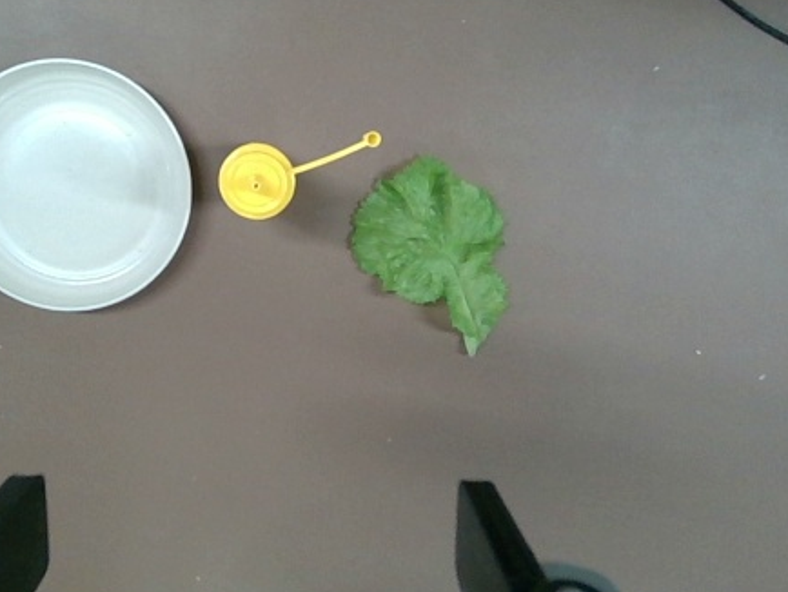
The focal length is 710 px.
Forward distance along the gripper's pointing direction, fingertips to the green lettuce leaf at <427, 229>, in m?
Roughly 0.419 m.

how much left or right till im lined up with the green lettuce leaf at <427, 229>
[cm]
I'd say 11.6 cm to the right.

